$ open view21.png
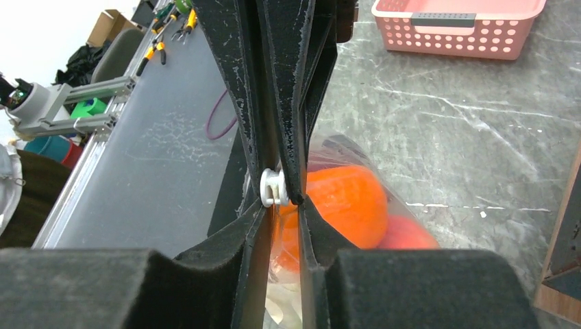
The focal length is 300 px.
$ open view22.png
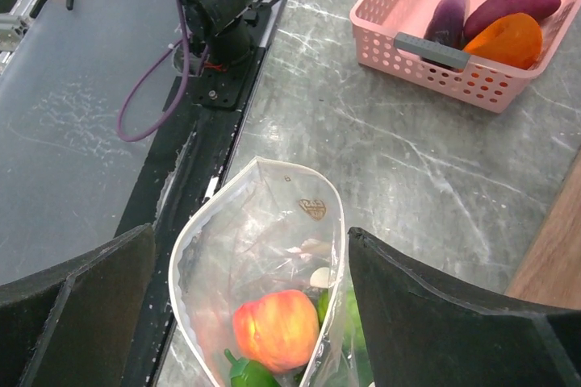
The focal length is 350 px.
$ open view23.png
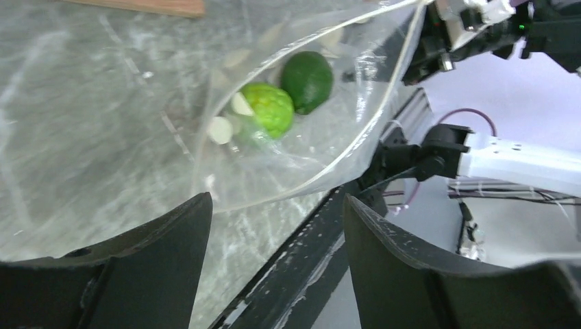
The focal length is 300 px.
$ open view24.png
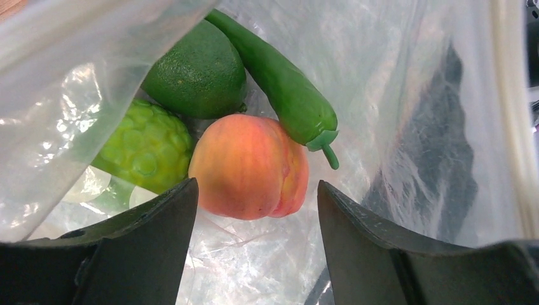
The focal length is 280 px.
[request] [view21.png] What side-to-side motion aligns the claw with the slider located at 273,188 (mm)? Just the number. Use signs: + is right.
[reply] -3
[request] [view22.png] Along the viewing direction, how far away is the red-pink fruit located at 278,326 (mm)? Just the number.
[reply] 301
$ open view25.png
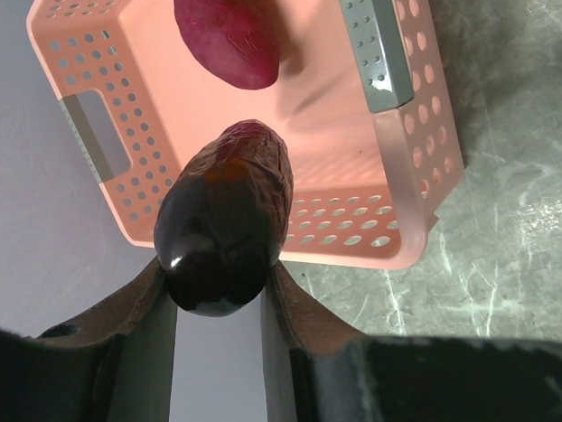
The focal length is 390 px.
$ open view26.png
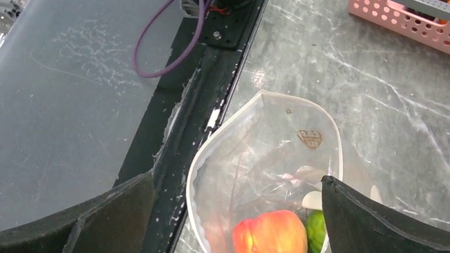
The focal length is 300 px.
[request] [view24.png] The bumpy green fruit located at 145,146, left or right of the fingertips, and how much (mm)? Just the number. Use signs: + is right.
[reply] -71
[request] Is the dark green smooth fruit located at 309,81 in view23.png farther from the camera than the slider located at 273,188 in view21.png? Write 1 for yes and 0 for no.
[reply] 1
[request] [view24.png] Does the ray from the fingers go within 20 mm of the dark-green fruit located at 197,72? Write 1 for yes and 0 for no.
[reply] 0
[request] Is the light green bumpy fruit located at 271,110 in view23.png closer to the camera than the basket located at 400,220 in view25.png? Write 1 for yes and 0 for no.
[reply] 0
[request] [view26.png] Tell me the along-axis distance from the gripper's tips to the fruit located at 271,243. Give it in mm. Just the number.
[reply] 33
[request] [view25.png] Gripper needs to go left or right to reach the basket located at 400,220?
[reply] right
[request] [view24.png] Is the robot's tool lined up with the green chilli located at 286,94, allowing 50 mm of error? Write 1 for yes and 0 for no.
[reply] 1
